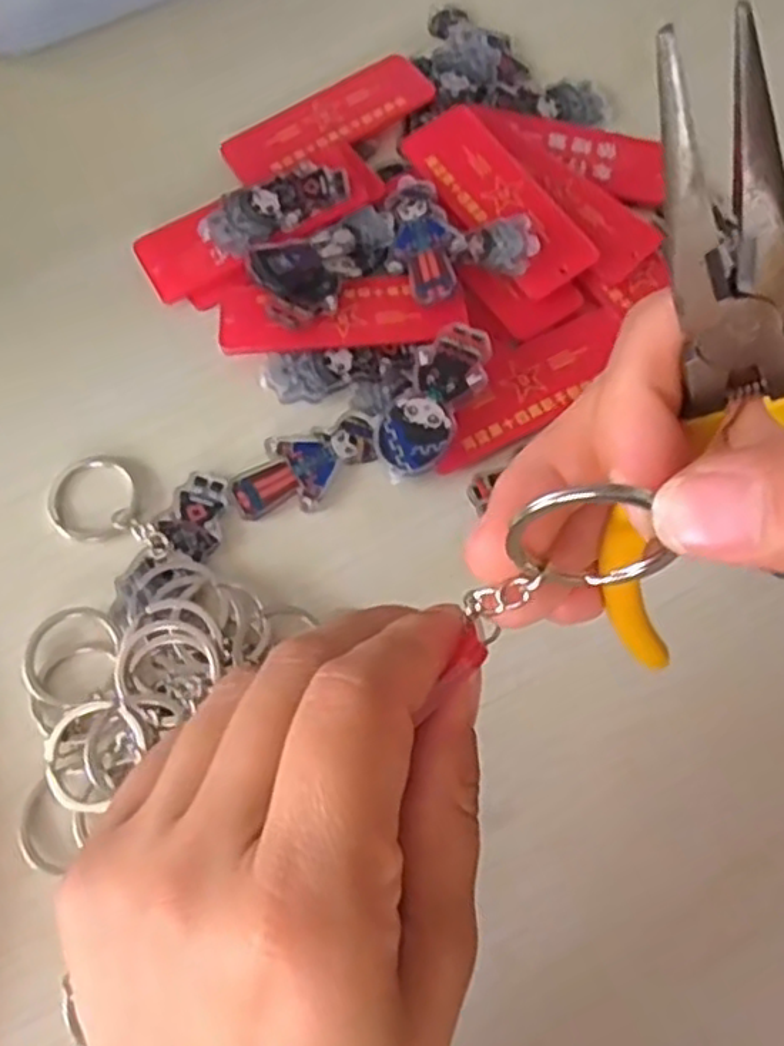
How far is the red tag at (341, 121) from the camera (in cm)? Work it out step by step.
Endpoints: (233, 173), (424, 74)
Actual span ≈ 8.3 cm
Apparent span = sqrt((424 - 233)^2 + (173 - 74)^2) = 215 px
Focal length ≈ 830 px
Depth = focal length * actual span / apparent span = 830 * 8.3 / 215 = 32.0 cm
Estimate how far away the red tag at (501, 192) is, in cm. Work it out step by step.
Endpoints: (431, 122), (570, 282)
Actual span ≈ 7.7 cm
Apparent span = sqrt((570 - 431)^2 + (282 - 122)^2) = 212 px
Depth = focal length * actual span / apparent span = 830 * 7.7 / 212 = 30.1 cm
